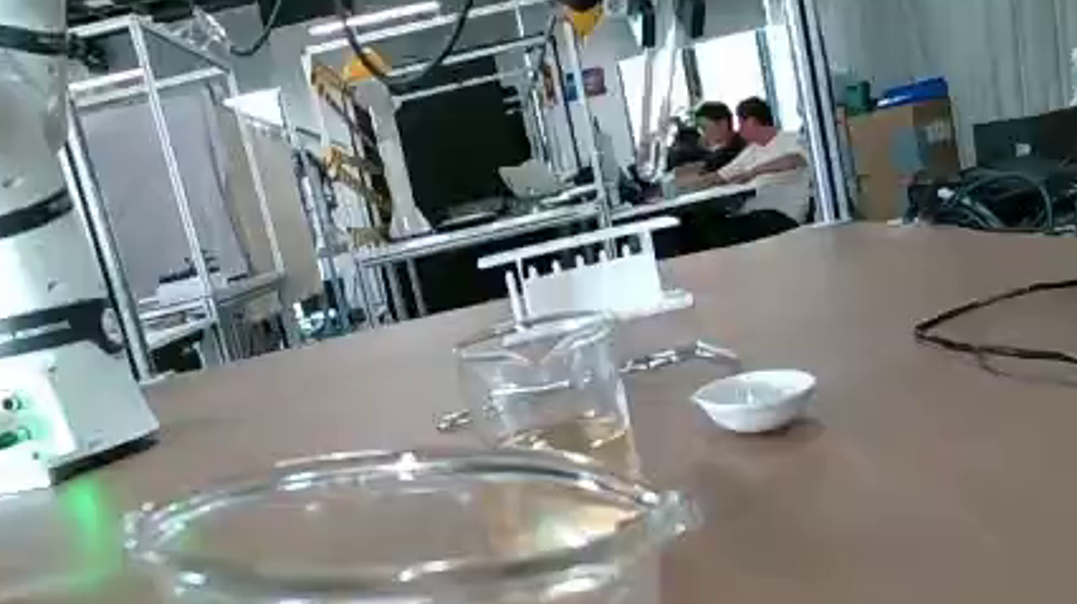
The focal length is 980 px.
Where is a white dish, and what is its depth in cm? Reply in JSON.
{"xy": [752, 403], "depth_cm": 53.1}
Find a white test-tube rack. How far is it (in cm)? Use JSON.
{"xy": [595, 274], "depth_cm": 108.9}
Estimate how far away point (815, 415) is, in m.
0.566
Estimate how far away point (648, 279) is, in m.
1.076
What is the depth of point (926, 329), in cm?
70.6
